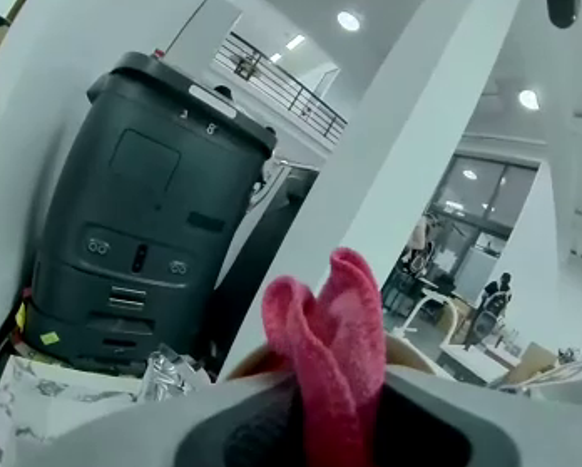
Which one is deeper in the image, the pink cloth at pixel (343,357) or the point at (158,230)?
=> point at (158,230)
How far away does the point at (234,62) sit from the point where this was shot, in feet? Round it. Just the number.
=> 16
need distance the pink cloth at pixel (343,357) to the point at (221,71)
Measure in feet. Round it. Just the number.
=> 18
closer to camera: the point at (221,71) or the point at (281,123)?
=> point at (221,71)
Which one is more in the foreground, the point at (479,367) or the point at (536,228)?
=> point at (479,367)
